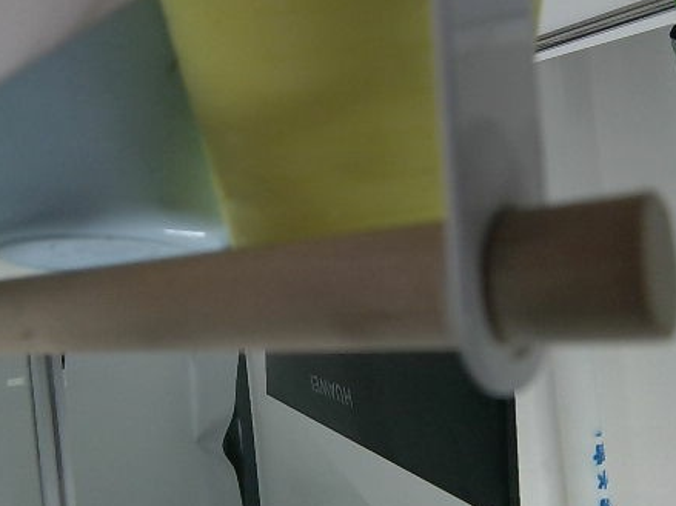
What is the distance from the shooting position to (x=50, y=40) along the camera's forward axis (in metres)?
0.067

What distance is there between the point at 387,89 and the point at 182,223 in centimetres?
5.2

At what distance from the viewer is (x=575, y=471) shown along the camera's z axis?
6.854ft

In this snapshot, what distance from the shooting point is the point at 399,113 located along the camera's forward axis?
0.343 feet

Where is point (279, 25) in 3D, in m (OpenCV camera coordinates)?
(-0.009, -0.033, 0.103)

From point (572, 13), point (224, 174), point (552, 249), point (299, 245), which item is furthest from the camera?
point (572, 13)

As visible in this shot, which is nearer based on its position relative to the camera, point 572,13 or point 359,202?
point 359,202

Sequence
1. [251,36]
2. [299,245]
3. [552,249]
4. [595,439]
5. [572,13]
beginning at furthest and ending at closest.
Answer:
1. [595,439]
2. [572,13]
3. [251,36]
4. [299,245]
5. [552,249]

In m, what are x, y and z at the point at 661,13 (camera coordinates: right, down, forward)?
(0.399, -0.296, 0.868)

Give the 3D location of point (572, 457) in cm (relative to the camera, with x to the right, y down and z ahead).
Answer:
(68.2, 59.7, 209.6)

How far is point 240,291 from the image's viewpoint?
82mm

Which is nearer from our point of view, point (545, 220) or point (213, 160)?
point (545, 220)

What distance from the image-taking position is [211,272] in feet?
0.283

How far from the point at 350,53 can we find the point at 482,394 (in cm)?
39.6

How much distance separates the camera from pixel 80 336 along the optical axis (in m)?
0.103

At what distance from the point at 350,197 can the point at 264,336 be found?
41mm

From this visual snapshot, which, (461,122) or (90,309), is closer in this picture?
(461,122)

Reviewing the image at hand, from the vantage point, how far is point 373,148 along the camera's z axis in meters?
0.109

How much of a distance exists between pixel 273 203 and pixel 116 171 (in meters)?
0.030

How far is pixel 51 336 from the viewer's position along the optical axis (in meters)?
0.107

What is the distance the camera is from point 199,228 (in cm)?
13.8

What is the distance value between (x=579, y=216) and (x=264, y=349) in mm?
41
